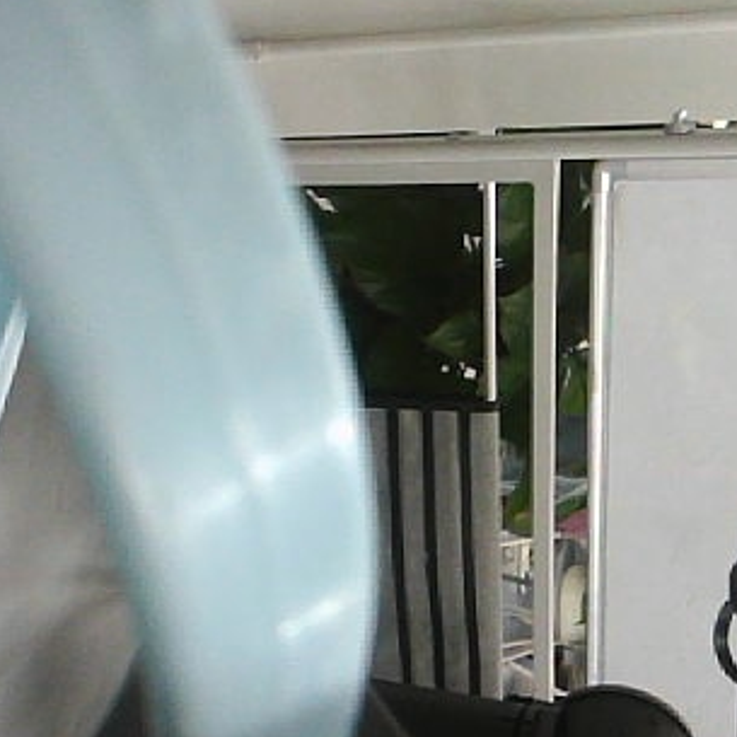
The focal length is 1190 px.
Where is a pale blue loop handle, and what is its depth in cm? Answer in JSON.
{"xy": [59, 37], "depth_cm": 6.2}
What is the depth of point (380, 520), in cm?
127.6
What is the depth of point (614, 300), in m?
1.107
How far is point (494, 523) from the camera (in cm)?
123.6
